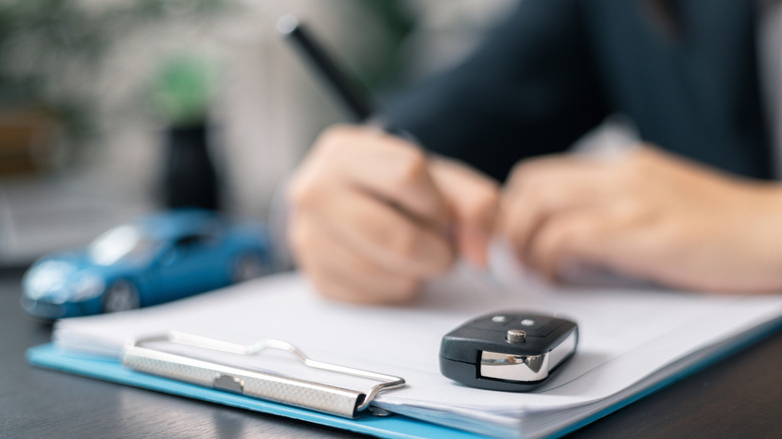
Say how far the black key fob at x=507, y=350 is from the clipboard clip lever at x=254, y=377. I need it in cm. Approximately 8.4 cm.
For this image, determine the depth of the blue toy car. I need it in cm. I'd say 49.2 cm.
Say the depth of the surface at x=507, y=67. I need it in cm. Approximately 66.7 cm.
Camera distance of the clipboard clip lever? I need it in cm. I'd estimate 36.1 cm.
Depth estimate for the black key fob, please. I need it in cm. 34.7 cm from the camera.
farther from camera: the surface at x=754, y=98 or the surface at x=647, y=161? The surface at x=754, y=98 is more distant.
Distance of the surface at x=374, y=191 from the lens? I need it in cm. Roughly 45.6 cm from the viewpoint.
